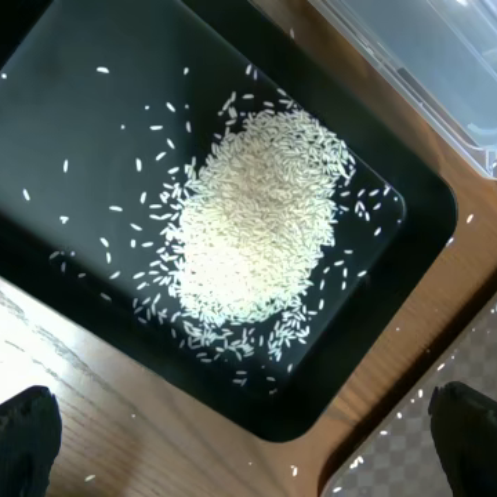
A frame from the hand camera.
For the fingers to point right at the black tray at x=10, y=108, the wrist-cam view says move up.
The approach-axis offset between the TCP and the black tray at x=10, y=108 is 185 mm.
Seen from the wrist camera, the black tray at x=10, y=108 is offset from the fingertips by 128 mm to the left.
